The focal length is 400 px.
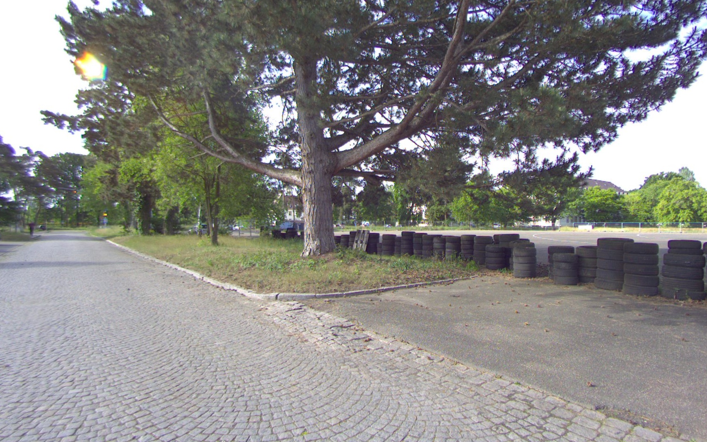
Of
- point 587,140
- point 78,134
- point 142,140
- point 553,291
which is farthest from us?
point 78,134

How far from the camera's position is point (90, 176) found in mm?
44949

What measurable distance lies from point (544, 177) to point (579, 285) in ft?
15.0

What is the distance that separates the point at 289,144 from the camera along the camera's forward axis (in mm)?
18276

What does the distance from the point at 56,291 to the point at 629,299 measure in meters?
12.2

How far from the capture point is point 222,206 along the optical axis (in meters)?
25.0

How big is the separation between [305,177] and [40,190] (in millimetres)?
92223

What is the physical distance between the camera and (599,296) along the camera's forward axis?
7837 mm

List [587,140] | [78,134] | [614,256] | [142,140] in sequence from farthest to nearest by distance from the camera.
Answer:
[78,134]
[142,140]
[587,140]
[614,256]

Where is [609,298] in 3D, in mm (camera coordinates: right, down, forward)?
(5063, 1468, 7630)

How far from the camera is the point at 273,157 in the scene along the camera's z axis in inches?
782

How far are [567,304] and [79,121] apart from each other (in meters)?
35.7

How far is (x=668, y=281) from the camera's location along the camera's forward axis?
7.91 meters

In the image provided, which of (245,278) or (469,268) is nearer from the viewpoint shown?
(245,278)

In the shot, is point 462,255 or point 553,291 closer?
point 553,291

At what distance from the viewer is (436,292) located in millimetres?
8344

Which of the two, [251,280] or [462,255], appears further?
[462,255]

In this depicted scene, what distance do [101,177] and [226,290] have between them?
112 feet

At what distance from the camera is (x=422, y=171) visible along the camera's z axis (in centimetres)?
907

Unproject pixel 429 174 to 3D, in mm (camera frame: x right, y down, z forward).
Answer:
(1742, -1028, 9033)

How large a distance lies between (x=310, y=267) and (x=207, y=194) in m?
13.7

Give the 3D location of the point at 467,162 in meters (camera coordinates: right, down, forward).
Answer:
(4.36, -2.13, 14.92)

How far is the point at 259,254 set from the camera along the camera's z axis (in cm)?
1333
